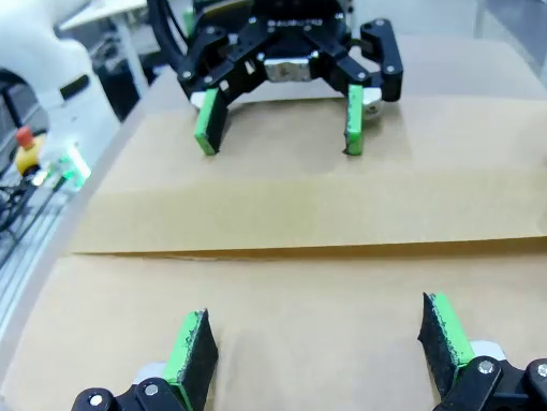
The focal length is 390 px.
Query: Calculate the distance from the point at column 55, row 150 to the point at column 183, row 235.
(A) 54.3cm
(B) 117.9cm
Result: A
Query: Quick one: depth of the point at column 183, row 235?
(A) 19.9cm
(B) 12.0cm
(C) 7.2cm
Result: A
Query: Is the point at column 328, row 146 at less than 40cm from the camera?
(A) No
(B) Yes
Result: B
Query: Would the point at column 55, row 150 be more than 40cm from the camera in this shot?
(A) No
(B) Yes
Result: B
